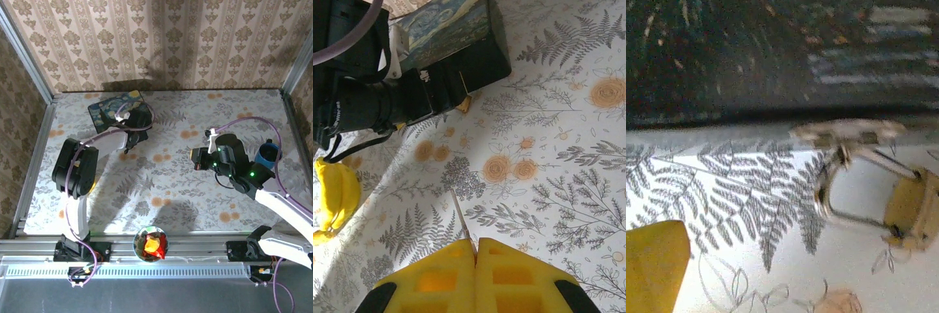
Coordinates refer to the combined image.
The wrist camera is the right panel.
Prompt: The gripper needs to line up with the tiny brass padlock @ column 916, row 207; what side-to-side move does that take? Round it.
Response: Right 3 cm.

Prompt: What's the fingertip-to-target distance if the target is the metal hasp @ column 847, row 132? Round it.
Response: Around 4 cm.

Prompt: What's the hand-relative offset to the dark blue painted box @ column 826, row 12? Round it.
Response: Left 0 cm; up 6 cm; back 1 cm.

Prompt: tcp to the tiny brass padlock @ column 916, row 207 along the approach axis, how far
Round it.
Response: Around 2 cm.

